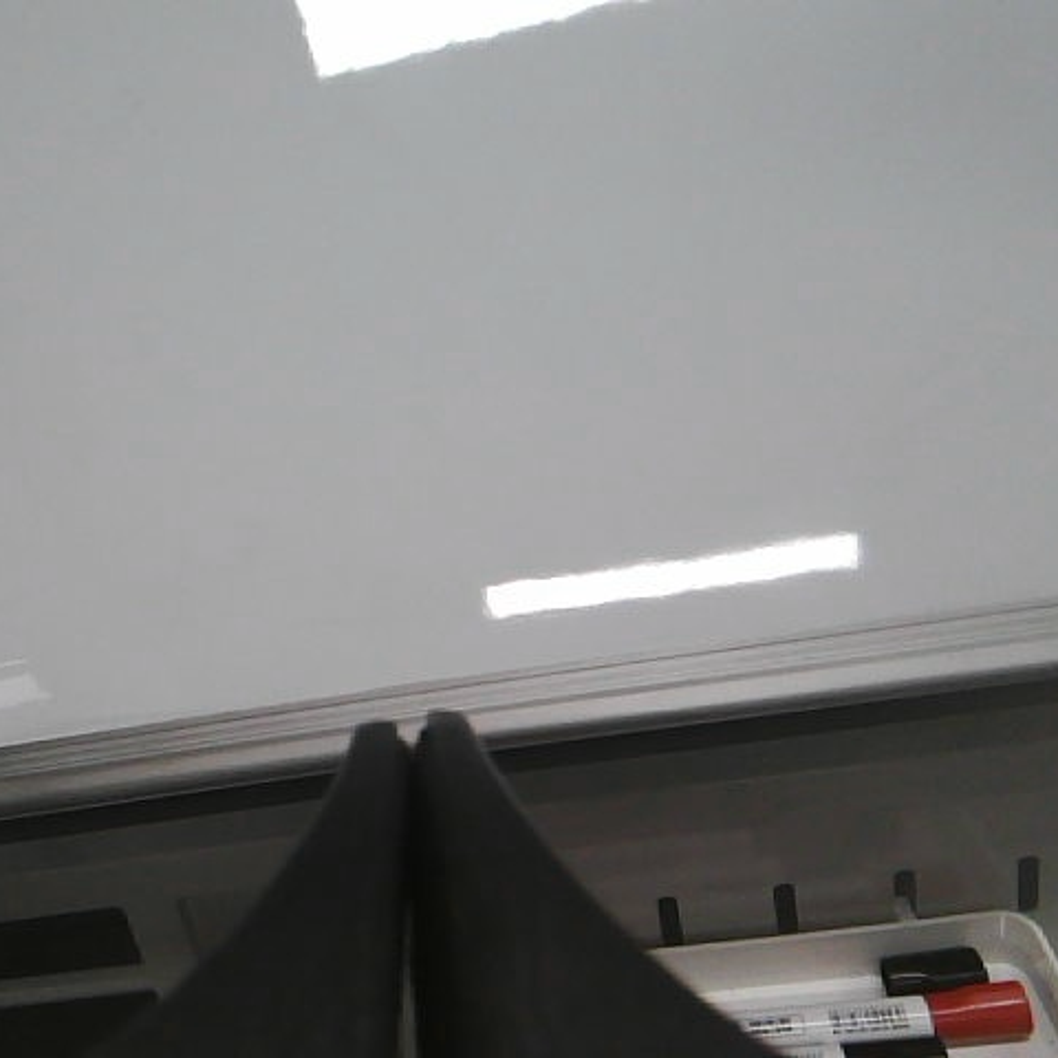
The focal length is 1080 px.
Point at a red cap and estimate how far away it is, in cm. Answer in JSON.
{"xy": [975, 1012], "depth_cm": 35.3}
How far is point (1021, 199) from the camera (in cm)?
30.8
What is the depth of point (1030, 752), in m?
0.337
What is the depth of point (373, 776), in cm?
9.8
